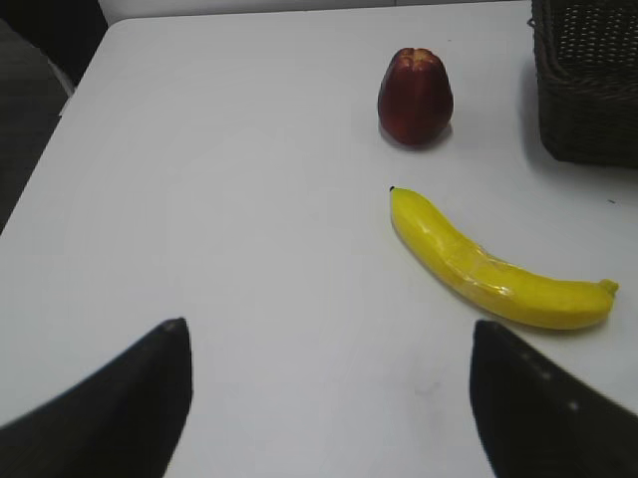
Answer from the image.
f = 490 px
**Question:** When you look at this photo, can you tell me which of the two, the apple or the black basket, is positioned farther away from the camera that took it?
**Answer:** the apple

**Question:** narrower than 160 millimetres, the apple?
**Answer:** yes

